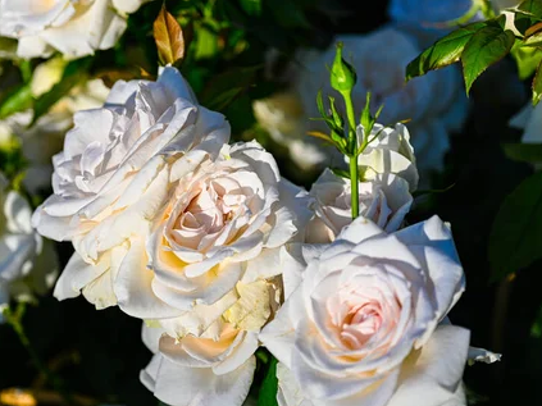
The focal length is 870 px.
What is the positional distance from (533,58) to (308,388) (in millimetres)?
429

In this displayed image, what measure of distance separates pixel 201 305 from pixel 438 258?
0.15m

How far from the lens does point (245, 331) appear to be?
0.55 meters

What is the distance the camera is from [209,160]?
0.55m

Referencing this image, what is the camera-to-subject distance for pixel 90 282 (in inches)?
22.3

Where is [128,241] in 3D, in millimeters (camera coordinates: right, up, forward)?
(-90, -24, 547)

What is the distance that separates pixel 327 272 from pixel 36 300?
1.62ft

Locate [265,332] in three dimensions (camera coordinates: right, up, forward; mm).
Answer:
(-3, -74, 494)

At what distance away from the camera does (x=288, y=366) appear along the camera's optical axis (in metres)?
0.49

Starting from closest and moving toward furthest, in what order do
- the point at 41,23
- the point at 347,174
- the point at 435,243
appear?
the point at 435,243 < the point at 347,174 < the point at 41,23

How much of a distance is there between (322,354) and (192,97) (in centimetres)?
22

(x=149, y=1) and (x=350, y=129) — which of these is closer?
(x=350, y=129)

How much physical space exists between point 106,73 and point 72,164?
0.17m

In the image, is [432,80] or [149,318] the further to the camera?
[432,80]

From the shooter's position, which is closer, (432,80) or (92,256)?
(92,256)

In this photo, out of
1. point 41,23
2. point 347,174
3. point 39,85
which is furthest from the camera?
point 39,85

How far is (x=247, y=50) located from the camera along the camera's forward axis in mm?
920

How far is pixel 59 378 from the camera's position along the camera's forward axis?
100 cm

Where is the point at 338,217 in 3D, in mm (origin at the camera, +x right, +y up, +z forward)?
(43, -9, 557)

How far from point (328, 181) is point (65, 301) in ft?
1.76

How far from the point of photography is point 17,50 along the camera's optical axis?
822 mm

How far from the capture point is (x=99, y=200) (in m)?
0.52

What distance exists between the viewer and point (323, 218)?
0.55 m
